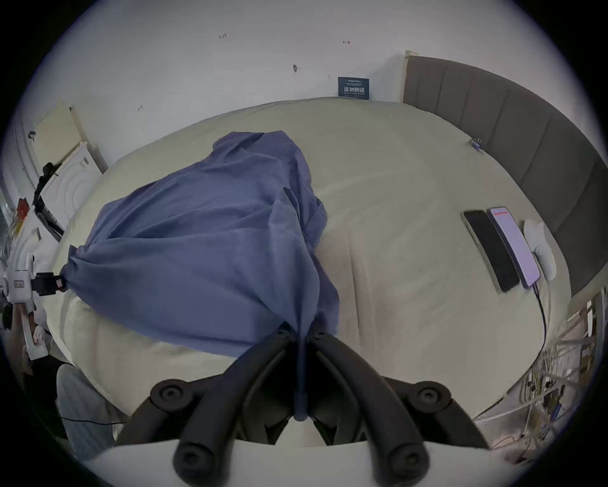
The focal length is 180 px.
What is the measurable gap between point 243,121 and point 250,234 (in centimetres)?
57.2

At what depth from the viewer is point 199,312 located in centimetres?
16.2

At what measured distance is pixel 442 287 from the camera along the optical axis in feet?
0.521

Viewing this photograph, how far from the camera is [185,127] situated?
2.504ft

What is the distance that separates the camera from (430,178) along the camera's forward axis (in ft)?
0.845

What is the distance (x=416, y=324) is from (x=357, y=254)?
9.8 cm

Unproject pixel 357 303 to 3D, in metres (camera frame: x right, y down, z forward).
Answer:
(0.051, 0.057, 0.162)

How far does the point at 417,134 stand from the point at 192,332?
60.8 centimetres

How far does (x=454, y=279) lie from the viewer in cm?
16.1

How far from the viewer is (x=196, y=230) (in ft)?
0.713

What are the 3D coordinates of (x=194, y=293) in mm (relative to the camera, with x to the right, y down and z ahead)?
(-123, 55, 172)

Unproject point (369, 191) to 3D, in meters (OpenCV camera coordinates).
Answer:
(0.096, -0.078, 0.247)

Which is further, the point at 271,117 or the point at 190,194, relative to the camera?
the point at 271,117

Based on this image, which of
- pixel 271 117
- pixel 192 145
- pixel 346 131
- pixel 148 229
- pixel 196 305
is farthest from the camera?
pixel 271 117

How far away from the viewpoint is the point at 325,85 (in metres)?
0.712

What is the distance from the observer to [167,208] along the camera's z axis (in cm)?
24.8

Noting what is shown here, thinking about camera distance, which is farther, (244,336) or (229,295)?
(229,295)

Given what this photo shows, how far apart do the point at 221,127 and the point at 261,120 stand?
0.163m

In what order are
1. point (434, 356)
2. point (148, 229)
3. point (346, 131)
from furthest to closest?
point (346, 131), point (148, 229), point (434, 356)

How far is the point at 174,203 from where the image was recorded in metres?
0.251

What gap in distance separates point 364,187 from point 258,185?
15.8cm

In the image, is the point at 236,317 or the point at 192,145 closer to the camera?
the point at 236,317

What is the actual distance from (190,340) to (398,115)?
78.0 cm
